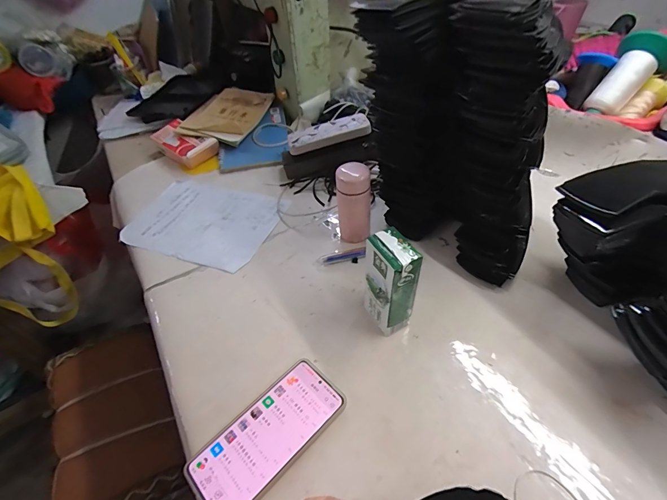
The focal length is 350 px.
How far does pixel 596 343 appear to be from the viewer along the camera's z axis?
0.42 m

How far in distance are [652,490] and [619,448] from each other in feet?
0.12

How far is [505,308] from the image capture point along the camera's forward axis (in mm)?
457

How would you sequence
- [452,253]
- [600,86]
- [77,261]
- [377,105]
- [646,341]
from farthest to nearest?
[77,261] > [600,86] > [452,253] > [377,105] > [646,341]

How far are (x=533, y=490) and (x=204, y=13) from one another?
4.160ft

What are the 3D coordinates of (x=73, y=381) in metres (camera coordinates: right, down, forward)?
(-0.493, 0.250, 0.659)

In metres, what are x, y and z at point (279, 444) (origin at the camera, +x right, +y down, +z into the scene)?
(-0.055, 0.198, 0.354)

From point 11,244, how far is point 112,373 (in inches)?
13.27

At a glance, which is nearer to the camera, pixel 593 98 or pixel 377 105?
pixel 377 105

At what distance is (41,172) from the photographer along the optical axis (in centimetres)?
78.9

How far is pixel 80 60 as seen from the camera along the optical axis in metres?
1.04

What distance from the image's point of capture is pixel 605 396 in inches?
14.76

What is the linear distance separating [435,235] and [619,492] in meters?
0.35

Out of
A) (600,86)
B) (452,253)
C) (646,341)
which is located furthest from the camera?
(600,86)

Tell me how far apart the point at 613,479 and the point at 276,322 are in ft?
1.26

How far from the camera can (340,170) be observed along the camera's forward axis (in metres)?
0.50

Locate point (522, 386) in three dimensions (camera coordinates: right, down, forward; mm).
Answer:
(211, 152, 388)

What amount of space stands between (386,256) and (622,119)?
0.50 metres

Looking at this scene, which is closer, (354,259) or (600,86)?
(354,259)

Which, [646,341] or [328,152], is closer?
[646,341]

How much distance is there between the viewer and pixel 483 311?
45.2 centimetres

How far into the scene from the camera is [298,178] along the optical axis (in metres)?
0.68

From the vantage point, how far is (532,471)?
33.2cm
